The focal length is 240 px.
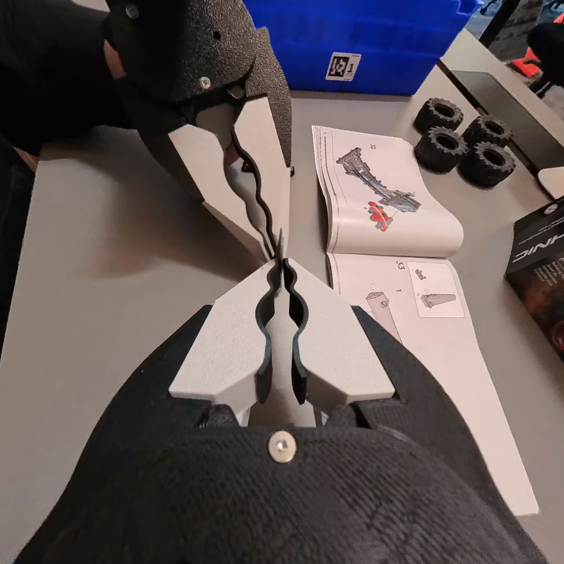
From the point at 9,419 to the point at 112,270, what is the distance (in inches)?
4.08

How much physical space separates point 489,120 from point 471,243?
0.209 metres

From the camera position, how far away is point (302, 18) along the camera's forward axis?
0.837ft

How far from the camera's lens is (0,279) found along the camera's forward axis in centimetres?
16.8

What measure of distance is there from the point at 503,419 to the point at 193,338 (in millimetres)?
240

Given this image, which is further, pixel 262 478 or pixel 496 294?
pixel 496 294

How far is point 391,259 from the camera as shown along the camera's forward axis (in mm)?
225

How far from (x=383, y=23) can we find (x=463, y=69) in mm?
290

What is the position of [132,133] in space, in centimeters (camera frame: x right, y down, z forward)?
(-15.7, -15.5, 24.7)

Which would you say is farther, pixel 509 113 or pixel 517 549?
pixel 509 113

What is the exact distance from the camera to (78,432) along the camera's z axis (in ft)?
0.461

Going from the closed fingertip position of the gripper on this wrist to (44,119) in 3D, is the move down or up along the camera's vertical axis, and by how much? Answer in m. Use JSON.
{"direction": "up", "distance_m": 0.129}

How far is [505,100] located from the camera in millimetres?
412

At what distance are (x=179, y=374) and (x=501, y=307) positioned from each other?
0.287m

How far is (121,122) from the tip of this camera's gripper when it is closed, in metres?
0.210

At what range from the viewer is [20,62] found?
0.579 feet

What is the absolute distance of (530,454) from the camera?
17.4 cm

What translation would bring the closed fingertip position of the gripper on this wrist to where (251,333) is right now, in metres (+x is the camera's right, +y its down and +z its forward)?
(-0.011, 0.032, -0.071)

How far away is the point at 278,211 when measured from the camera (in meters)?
0.158

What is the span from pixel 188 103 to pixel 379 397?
17.0cm

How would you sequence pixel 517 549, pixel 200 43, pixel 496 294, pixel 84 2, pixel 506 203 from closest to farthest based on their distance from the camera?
pixel 517 549 < pixel 200 43 < pixel 496 294 < pixel 506 203 < pixel 84 2

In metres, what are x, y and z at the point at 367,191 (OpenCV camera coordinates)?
(0.089, -0.094, 0.245)

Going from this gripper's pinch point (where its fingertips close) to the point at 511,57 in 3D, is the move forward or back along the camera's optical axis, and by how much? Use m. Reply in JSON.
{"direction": "forward", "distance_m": 1.693}

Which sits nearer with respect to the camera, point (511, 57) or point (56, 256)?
point (56, 256)

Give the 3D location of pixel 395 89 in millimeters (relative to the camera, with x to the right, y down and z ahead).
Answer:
(169, -285, 351)

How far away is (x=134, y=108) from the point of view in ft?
0.426

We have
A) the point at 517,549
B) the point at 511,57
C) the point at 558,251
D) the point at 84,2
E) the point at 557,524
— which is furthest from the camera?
the point at 511,57
